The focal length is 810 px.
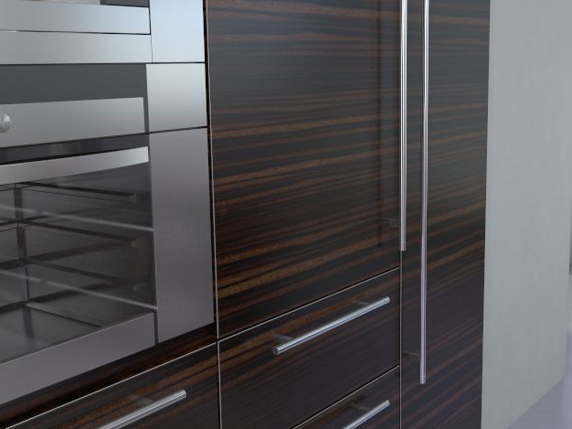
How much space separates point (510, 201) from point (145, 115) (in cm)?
200

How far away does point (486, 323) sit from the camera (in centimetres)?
308

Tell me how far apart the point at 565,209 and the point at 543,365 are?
2.32 feet

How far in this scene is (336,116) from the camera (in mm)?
2036

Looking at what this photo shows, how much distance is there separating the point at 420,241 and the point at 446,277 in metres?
0.30

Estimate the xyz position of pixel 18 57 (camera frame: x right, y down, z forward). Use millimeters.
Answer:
(-430, -253, 1292)

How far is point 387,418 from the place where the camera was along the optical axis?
2394 mm

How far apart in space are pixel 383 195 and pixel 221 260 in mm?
679

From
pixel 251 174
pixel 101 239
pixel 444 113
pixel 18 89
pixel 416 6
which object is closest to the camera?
pixel 18 89

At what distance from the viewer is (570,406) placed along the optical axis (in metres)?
3.55

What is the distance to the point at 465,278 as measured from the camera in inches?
108

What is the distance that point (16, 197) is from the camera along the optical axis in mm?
1314

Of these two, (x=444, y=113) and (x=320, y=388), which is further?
(x=444, y=113)

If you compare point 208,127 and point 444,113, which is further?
point 444,113

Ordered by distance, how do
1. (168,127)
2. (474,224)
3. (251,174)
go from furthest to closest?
1. (474,224)
2. (251,174)
3. (168,127)

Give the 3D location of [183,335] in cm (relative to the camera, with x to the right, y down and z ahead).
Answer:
(-21, 25, 169)

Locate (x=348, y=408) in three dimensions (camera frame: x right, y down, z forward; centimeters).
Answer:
(17, 53, 221)

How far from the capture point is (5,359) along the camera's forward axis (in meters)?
1.33

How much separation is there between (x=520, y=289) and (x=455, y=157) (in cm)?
97

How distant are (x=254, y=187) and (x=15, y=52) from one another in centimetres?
66

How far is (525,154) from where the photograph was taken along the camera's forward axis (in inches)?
128

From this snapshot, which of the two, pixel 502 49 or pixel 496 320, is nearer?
pixel 502 49

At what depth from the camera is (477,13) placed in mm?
2631
